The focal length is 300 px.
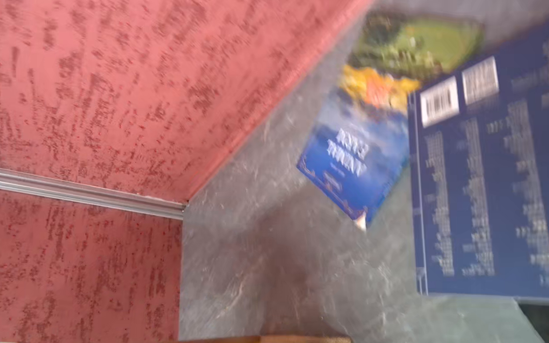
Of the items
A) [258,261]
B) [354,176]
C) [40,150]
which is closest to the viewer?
[354,176]

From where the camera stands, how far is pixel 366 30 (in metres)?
0.39

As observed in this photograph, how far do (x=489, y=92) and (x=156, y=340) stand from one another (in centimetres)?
82.2

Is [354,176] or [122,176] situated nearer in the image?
[354,176]

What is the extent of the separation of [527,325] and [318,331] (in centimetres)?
21.8

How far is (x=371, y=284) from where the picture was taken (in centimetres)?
31.7

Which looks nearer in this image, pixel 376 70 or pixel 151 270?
pixel 376 70

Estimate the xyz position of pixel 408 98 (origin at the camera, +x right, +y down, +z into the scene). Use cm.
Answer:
(14.0, -6.9, 31.6)

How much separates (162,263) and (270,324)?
1.646 ft

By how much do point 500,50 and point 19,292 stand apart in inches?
34.96

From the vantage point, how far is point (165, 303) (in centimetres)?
78.5

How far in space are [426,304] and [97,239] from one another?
2.559 ft

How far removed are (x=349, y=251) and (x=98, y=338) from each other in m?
0.65

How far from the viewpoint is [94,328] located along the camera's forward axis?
2.203ft

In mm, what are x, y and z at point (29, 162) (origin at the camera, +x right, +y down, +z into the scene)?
(-549, -16, 688)

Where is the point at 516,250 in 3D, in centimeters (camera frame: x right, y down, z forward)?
(17.3, 5.3, 20.5)

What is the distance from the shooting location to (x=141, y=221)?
0.85m

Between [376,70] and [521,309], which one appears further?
[376,70]

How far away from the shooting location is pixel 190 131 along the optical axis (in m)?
0.65

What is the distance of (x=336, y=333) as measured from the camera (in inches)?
13.22

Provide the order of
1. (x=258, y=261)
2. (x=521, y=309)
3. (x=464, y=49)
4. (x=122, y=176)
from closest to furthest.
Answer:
1. (x=521, y=309)
2. (x=464, y=49)
3. (x=258, y=261)
4. (x=122, y=176)

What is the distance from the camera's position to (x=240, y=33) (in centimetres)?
47.9

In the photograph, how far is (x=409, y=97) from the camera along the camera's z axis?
316 millimetres
